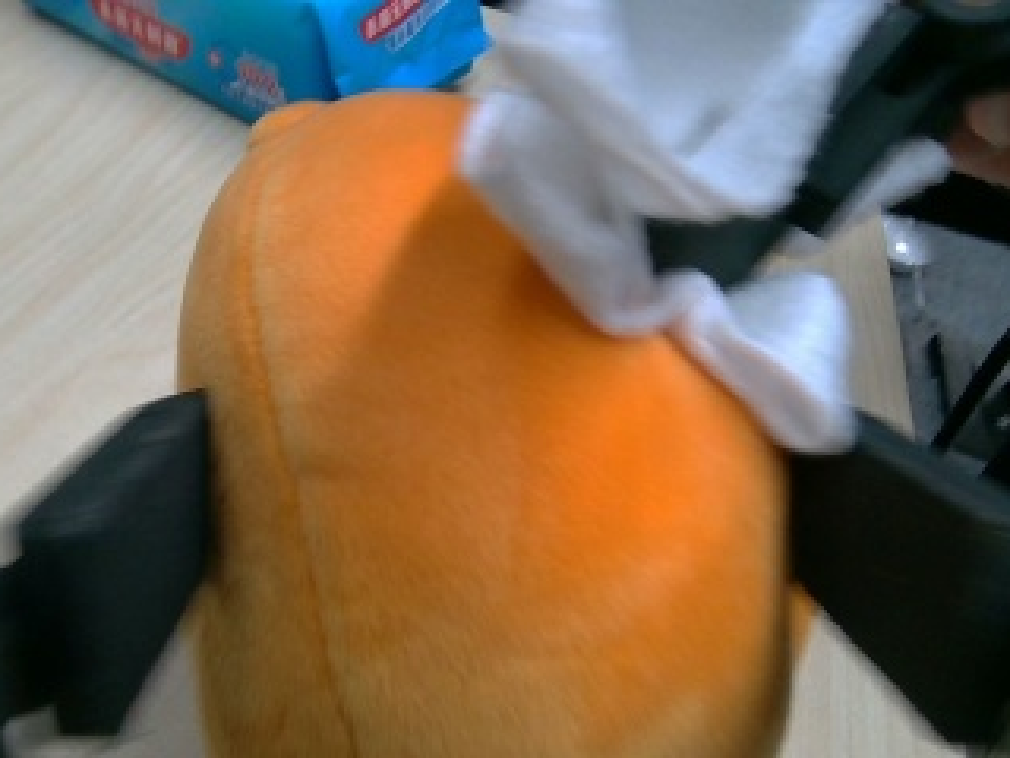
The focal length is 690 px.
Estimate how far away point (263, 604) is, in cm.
7.4
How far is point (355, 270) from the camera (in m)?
0.08
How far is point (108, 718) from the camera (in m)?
0.06
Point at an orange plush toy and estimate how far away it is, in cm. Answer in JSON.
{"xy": [500, 585], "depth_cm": 6.7}
